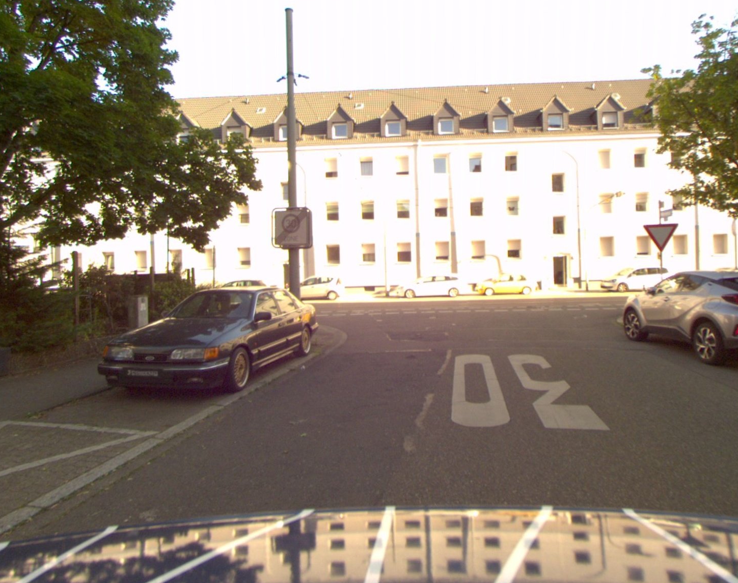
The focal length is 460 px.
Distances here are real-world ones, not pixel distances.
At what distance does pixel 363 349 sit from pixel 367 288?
75.6 ft

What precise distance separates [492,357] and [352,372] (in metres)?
2.76

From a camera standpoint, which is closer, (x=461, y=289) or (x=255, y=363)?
(x=255, y=363)

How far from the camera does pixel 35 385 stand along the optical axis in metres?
7.50

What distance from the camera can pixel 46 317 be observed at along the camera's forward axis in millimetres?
7925

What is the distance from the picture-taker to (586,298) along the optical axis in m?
24.2

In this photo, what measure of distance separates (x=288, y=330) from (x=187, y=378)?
2686 millimetres

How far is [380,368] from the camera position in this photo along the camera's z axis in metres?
8.24

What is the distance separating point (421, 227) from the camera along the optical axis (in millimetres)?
32441

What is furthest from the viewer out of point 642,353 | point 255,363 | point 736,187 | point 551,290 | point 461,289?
point 551,290

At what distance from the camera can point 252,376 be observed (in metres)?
7.00

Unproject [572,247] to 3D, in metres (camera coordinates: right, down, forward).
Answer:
(14.38, -3.12, 31.70)

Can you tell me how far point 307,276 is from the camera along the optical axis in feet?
110

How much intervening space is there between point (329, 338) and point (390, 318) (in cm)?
475

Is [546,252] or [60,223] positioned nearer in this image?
[60,223]

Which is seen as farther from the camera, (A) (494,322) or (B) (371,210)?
(B) (371,210)

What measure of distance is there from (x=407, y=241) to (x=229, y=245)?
12734 mm

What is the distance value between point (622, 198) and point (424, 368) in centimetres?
2962

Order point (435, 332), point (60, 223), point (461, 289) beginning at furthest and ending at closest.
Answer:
point (461, 289) > point (60, 223) > point (435, 332)

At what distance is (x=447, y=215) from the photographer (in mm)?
32609

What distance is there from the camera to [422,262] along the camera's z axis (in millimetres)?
32588

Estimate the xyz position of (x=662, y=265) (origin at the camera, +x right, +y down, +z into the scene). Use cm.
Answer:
(2048, -182, 3115)

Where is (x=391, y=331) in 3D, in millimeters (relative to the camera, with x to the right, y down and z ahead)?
(717, 1125, 13397)
